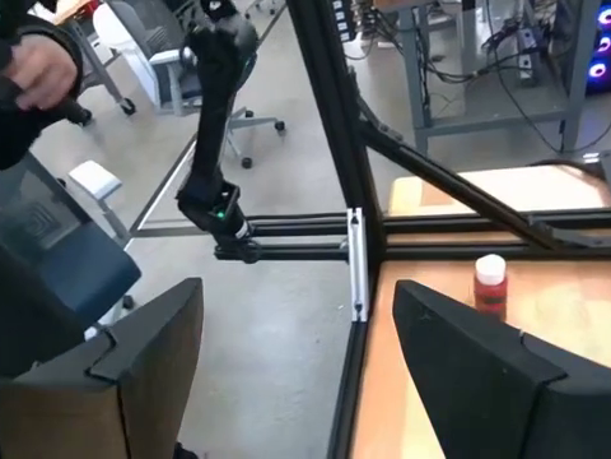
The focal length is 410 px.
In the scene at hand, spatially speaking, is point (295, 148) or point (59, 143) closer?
point (295, 148)

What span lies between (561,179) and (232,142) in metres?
2.367

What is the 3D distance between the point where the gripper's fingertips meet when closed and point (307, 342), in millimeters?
1500

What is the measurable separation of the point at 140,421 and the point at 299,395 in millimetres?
1448

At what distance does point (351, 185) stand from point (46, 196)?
4.501 feet

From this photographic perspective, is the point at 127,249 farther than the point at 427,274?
Yes

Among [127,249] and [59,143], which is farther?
[59,143]

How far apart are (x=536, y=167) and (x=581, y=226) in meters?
0.140

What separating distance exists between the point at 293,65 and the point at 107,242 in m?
2.572

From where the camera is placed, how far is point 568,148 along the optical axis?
1829mm

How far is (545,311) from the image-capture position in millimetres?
511

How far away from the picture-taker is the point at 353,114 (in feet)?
1.548

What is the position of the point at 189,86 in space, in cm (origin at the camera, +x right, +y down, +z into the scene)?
(-70.0, -85.7, 240.4)

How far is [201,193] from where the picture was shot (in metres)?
0.632

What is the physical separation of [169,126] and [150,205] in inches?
42.72

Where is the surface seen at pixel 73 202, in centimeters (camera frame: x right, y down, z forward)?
(-90.9, -10.7, 152.7)

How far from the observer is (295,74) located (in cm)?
334.1

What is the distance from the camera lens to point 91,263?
138.8cm

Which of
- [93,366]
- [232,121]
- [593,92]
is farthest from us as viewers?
[232,121]

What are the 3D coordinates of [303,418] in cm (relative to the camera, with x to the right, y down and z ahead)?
(-1.0, 61.7, 135.5)

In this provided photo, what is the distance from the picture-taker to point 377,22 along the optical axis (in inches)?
67.76

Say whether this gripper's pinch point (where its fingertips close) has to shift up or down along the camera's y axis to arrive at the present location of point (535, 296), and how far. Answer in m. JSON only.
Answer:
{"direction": "down", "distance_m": 0.063}

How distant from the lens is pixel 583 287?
52.1cm

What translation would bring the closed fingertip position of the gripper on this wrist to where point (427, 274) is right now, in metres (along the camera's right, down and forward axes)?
(0.168, 0.045, 0.485)

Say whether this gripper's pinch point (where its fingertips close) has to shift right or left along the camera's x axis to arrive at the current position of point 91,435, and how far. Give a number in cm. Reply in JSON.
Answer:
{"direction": "left", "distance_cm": 2.6}

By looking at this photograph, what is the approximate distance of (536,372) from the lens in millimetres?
65

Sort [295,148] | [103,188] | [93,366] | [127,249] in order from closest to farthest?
[93,366]
[103,188]
[127,249]
[295,148]
